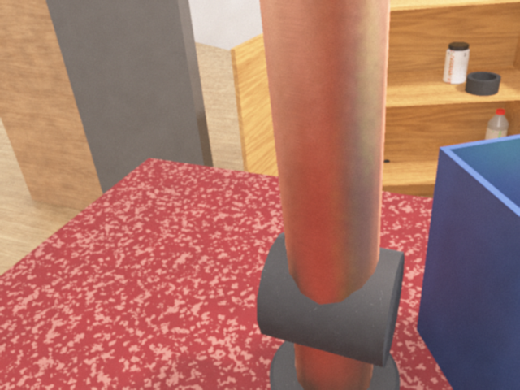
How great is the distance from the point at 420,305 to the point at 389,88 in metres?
1.305

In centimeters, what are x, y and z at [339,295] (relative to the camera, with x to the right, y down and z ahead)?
(5.7, 7.2, 34.9)

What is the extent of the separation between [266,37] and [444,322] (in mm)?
328

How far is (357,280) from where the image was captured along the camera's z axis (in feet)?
1.132

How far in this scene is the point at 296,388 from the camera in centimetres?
43.5

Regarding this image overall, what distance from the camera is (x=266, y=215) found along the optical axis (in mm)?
736

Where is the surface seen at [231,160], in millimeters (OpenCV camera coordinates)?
(-152, -188, 2638)

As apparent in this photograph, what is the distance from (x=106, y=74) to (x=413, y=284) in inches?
54.84

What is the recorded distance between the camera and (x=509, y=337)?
354mm

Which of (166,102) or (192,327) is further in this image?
(166,102)

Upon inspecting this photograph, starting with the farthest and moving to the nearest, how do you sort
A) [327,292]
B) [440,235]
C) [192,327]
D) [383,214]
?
[383,214]
[192,327]
[440,235]
[327,292]

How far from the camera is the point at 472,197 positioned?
0.373 meters

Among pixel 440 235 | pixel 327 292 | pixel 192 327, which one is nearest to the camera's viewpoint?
pixel 327 292

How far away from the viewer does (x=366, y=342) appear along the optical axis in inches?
13.74

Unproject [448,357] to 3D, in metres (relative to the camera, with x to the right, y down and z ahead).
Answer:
(0.178, 0.154, 0.460)

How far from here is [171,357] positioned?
521mm

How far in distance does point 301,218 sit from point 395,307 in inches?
5.09

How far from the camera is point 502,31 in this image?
1.722 m

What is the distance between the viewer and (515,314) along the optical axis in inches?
13.47

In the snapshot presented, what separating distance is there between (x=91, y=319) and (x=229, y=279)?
0.172 meters

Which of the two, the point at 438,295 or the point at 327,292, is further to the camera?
the point at 438,295

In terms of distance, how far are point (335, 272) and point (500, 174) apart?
0.200 metres
